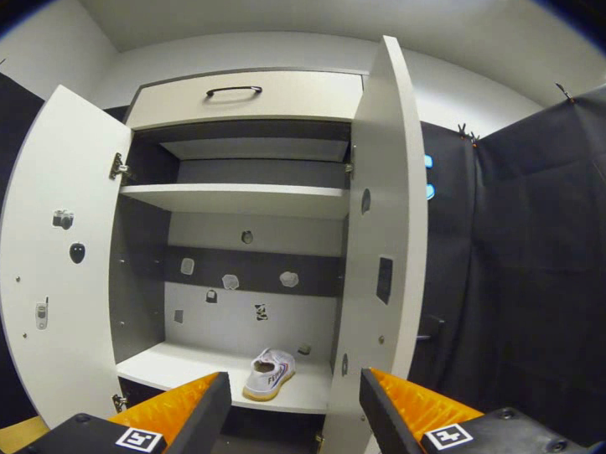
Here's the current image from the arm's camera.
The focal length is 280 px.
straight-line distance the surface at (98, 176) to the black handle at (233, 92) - 32.4 centimeters
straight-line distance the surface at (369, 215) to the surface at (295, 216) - 42.1 centimeters
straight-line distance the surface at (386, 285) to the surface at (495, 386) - 90.3 centimeters
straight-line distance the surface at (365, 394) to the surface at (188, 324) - 70.9 centimeters
